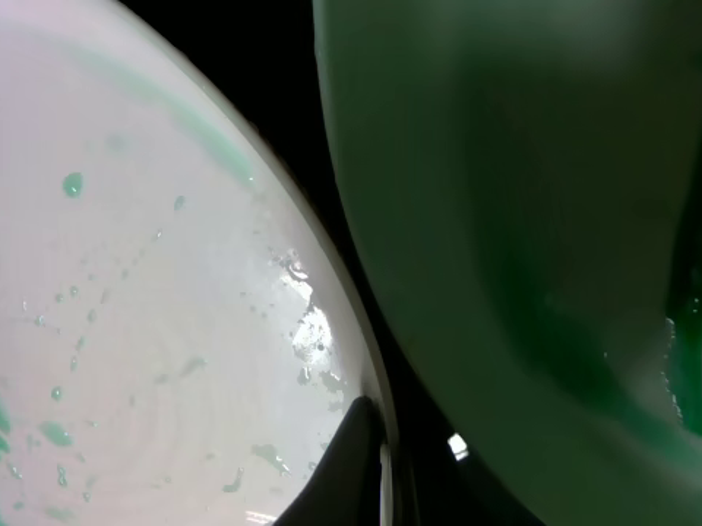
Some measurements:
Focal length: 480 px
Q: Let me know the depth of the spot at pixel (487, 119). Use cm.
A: About 7.7cm from the camera.
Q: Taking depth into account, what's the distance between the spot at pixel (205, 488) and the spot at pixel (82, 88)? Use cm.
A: ~9.7cm
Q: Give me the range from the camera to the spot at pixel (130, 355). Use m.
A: I'd say 0.114m.
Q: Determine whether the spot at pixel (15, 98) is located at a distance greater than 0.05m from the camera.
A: yes
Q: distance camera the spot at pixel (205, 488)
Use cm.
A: 12.3cm.
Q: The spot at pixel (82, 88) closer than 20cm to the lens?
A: yes
